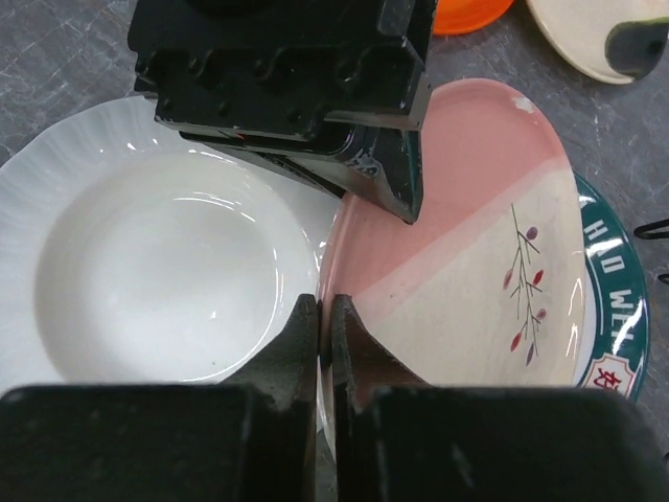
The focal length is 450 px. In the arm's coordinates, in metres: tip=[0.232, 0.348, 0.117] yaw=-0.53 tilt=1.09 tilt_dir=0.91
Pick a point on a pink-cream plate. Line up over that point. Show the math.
Pink-cream plate: pixel (475, 241)
Where the gripper would land: (280, 317)
Gap right in the image ≈ 0.079 m
Gap up in the image ≈ 0.032 m
Image right, in the arm's axes = (cos(yaw), sin(yaw)) = (cos(-0.53), sin(-0.53)) = (0.863, -0.506)
Image up, in the arm's axes = (-sin(yaw), cos(yaw)) = (0.506, 0.863)
Move = gap right × image right + gap up × image up = 0.079 × (0.863, -0.506) + 0.032 × (0.506, 0.863) = (0.084, -0.012) m
New position = tip + move = (0.232, 0.348) + (0.084, -0.012) = (0.316, 0.336) m
Length of the move = √(0.084² + (-0.012)²) = 0.085 m
Lined up before the move (within 0.02 m)? 0.085 ≥ 0.02, so no
